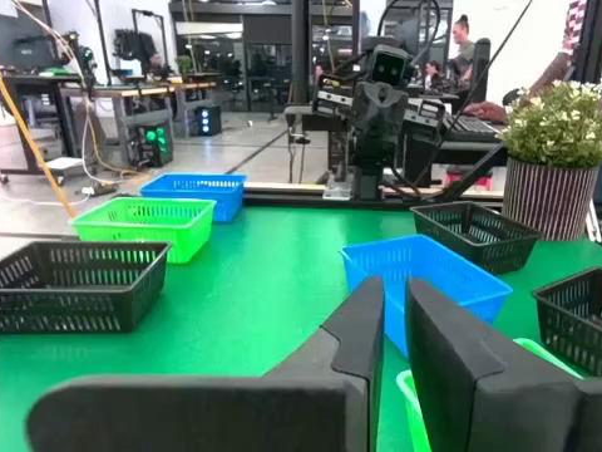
### To sit in the horizontal centre of the image, should the blue basket near column 398, row 259 move right or left?
left

### In the picture, is the black basket near column 49, row 300 further left or further right than the blue basket near column 398, row 259?
left

